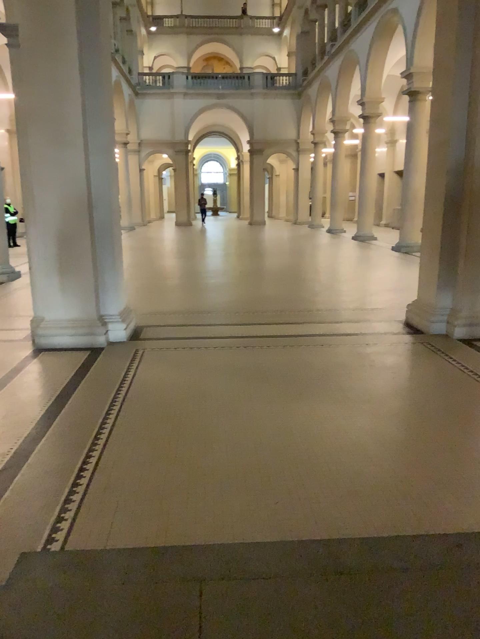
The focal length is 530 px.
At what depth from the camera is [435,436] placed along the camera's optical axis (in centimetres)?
334

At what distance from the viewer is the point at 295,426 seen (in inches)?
139

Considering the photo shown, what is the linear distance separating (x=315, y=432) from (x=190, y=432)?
81cm

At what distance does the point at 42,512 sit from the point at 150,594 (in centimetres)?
81

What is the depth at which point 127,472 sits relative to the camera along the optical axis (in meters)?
2.96

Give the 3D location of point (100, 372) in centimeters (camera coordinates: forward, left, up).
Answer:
(463, 121, -52)

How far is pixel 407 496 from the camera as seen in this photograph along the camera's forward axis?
270cm

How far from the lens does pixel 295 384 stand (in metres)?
4.32

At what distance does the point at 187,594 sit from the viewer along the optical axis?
6.76 ft

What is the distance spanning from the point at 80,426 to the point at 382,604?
2.24 m

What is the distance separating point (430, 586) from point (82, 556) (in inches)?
56.4

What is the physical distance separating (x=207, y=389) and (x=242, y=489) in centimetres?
150

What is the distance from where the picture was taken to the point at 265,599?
2.03 meters

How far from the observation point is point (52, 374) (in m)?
4.57

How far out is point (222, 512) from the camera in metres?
2.59

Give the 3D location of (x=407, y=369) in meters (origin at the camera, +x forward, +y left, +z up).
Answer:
(4.60, -1.46, -0.49)

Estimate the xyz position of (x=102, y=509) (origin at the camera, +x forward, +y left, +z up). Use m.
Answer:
(2.61, 0.67, -0.97)
